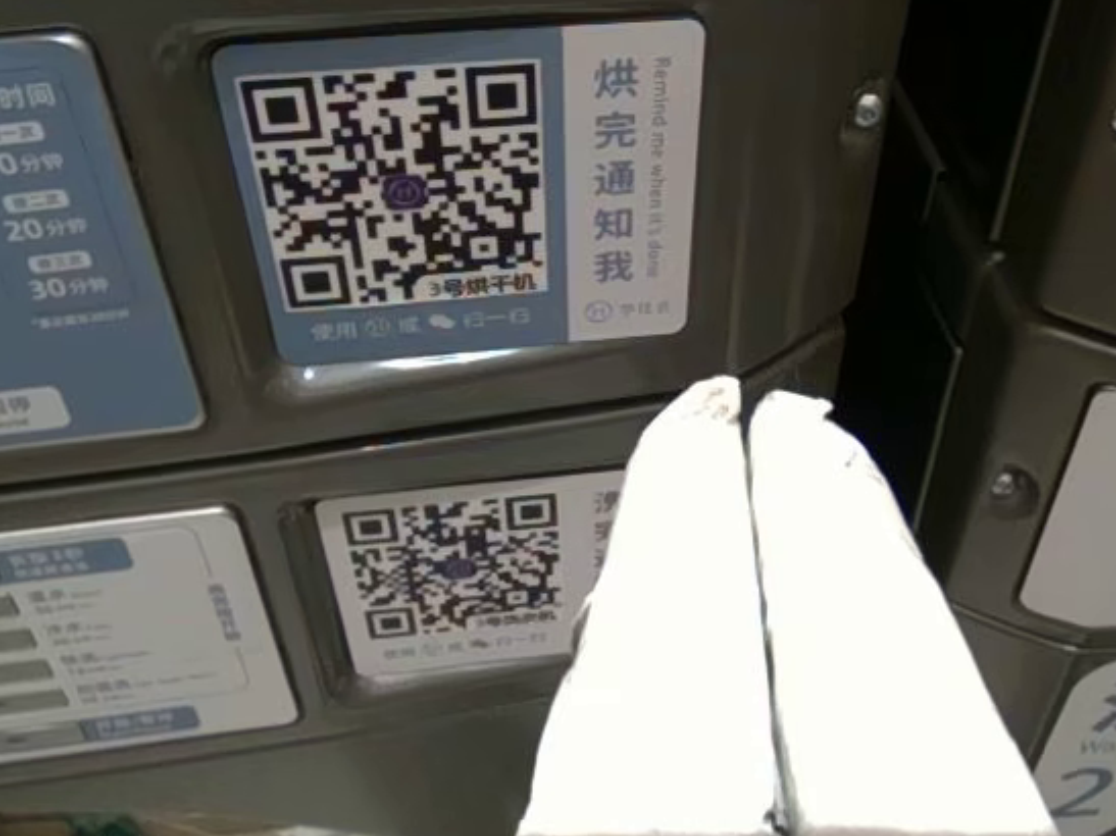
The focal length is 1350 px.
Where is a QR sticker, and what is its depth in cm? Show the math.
Location: (398, 149)
Endpoints: (260, 195), (543, 176)
Size in the image = sqrt((543 - 260)^2 + (195 - 176)^2) = 284 px
Physical size ≈ 6.1 cm
Depth = focal length * physical size / size in the image = 1350 * 6.1 / 284 = 29.0 cm
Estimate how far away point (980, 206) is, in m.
0.390
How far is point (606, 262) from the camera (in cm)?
31.7
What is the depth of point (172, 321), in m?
0.304
